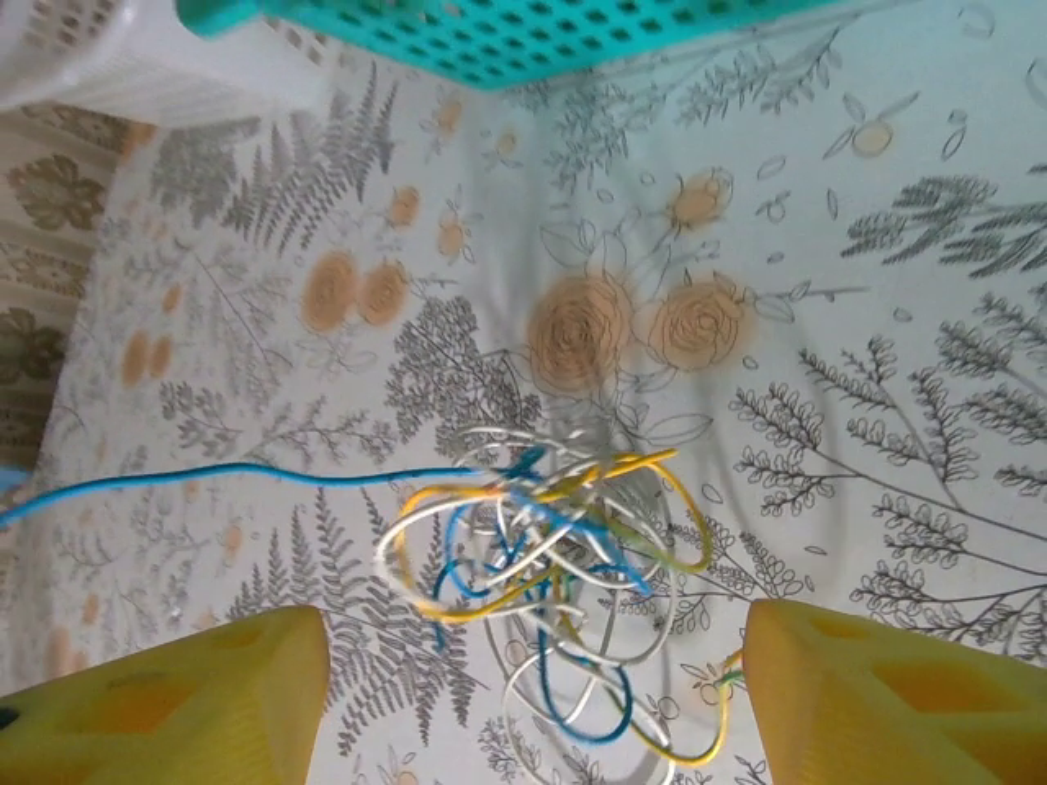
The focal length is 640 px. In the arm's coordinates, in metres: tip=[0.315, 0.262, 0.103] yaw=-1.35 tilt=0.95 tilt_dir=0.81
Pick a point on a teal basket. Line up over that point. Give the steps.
Teal basket: at (488, 44)
Going straight down, the gripper lands at: (750, 612)
Gap right in the picture ≈ -0.048 m
Gap up in the picture ≈ 0.175 m
Picture right, in the arm's axes = (cos(yaw), sin(yaw)) = (cos(-1.35), sin(-1.35)) = (0.219, -0.976)
Picture up, in the arm's axes = (-sin(yaw), cos(yaw)) = (0.976, 0.219)
Move = gap right × picture right + gap up × picture up = -0.048 × (0.219, -0.976) + 0.175 × (0.976, 0.219) = (0.160, 0.085) m
Target = tip + move = (0.315, 0.262) + (0.160, 0.085) = (0.475, 0.347) m
Distance to move = √(0.160² + 0.085²) = 0.181 m
Lined up before moving (within 0.02 m)? 0.181 ≥ 0.02, so no
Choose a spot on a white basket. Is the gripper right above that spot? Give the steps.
White basket: at (121, 58)
Going straight down, the gripper lands at: (750, 612)
Gap right in the picture ≈ -0.184 m
Gap up in the picture ≈ 0.206 m
Picture right, in the arm's axes = (cos(yaw), sin(yaw)) = (cos(-1.35), sin(-1.35)) = (0.219, -0.976)
Picture up, in the arm's axes = (-sin(yaw), cos(yaw)) = (0.976, 0.219)
Move = gap right × picture right + gap up × picture up = -0.184 × (0.219, -0.976) + 0.206 × (0.976, 0.219) = (0.161, 0.225) m
Target = tip + move = (0.315, 0.262) + (0.161, 0.225) = (0.476, 0.487) m
Distance to move = √(0.161² + 0.225²) = 0.277 m
Lined up (within 0.02 m)? 0.277 ≥ 0.02, so no
